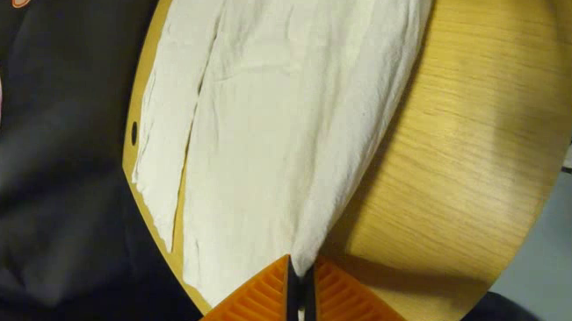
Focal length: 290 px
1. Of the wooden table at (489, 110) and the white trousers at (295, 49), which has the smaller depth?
The wooden table.
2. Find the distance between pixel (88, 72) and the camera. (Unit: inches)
19.3 inches.
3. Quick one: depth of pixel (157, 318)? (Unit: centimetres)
56.1 centimetres.
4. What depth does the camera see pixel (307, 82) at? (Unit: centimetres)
15.0 centimetres.
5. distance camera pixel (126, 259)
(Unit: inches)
24.5 inches.
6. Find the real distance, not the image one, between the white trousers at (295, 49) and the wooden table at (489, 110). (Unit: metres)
0.120 metres.
